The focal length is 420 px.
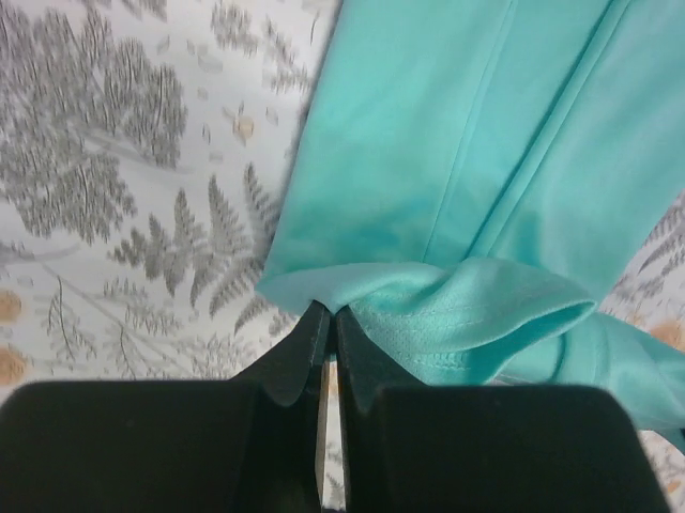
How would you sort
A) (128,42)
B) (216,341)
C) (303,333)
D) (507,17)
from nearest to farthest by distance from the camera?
1. (303,333)
2. (128,42)
3. (507,17)
4. (216,341)

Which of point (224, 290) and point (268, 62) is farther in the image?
point (224, 290)

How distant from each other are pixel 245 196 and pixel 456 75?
0.412 feet

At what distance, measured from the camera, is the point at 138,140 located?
0.20 meters

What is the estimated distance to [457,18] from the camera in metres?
0.20

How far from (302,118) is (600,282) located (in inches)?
9.13

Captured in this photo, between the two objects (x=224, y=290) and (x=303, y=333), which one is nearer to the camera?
(x=303, y=333)

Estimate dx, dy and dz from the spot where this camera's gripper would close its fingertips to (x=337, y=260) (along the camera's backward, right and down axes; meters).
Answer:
(-0.087, 0.003, -0.018)

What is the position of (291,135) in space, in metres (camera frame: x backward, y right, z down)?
(-0.213, -0.022, -0.064)

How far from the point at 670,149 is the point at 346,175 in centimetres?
20.5

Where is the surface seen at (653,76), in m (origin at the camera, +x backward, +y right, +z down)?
(-0.234, 0.180, -0.104)

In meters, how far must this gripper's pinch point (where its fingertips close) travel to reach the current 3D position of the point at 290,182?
0.10

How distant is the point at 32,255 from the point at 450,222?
226 mm

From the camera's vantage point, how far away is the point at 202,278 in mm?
236

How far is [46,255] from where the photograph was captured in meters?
0.21

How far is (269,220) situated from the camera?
22.9 cm

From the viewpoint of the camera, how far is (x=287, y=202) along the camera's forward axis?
22.3cm

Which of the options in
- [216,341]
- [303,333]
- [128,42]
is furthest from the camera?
[216,341]

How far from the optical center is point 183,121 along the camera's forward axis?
201mm

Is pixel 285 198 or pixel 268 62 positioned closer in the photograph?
pixel 268 62

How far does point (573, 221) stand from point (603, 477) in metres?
0.27

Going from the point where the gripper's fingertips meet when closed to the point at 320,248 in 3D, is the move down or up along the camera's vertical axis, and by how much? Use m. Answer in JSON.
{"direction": "up", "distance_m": 0.025}

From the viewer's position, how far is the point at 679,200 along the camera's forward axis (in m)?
0.28

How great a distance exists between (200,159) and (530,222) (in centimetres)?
19.5

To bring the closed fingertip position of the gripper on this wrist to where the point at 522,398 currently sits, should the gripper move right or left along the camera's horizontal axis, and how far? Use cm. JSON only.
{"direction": "right", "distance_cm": 1.6}

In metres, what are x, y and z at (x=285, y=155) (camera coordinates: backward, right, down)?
(-0.217, -0.025, -0.054)

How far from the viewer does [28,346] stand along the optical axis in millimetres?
231
